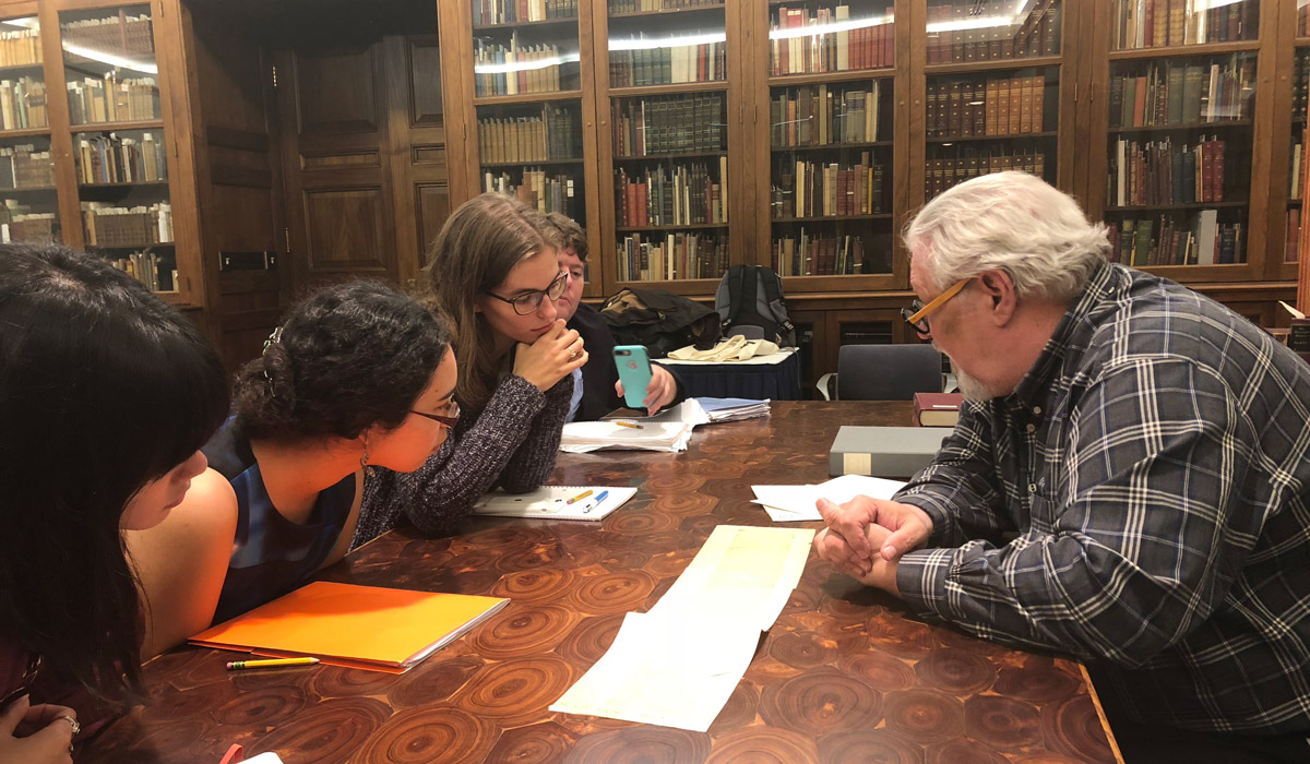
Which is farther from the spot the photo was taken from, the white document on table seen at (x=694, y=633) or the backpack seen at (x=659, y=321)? The backpack lies farther out.
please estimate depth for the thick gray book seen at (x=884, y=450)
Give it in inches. I'd estimate 76 in.
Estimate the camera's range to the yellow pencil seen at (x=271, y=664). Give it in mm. About 1255 mm from the camera.
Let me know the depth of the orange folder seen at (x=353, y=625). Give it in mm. Depth: 1338 mm.
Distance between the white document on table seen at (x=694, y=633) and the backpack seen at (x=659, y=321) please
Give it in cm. 270 cm or so.
